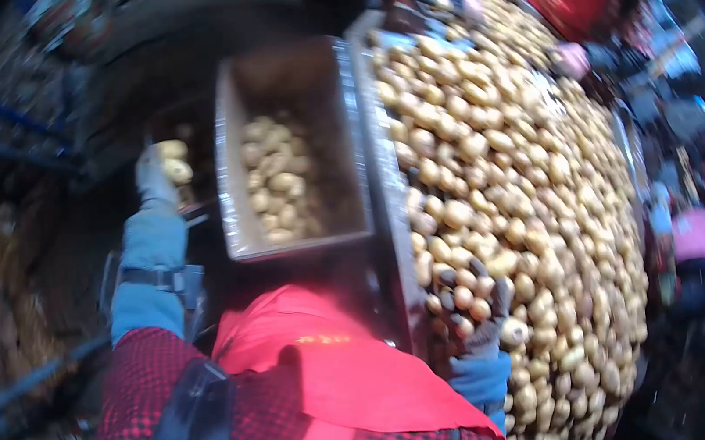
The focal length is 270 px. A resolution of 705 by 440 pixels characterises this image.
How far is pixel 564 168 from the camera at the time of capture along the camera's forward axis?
0.48 metres

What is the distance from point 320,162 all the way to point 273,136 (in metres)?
0.14

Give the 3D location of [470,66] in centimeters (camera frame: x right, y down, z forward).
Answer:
(24.3, -32.1, 45.6)

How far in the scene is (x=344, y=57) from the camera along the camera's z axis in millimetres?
453

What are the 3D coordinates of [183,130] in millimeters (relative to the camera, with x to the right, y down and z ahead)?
(-436, -239, 577)

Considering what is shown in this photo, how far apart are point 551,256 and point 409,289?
0.894 feet

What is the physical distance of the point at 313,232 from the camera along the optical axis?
0.61 metres

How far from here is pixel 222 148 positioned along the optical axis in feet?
1.41

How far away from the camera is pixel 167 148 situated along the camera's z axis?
1.250 feet

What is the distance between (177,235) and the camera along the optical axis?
0.34 m

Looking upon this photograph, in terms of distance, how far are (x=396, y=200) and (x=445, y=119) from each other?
0.582ft

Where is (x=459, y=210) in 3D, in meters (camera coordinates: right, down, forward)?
(0.191, -0.018, 0.458)

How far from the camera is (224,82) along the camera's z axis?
16.96 inches

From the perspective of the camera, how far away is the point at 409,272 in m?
0.42

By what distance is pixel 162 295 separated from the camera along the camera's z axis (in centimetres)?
28.8

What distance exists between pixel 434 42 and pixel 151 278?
0.70 m

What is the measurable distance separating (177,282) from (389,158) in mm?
380
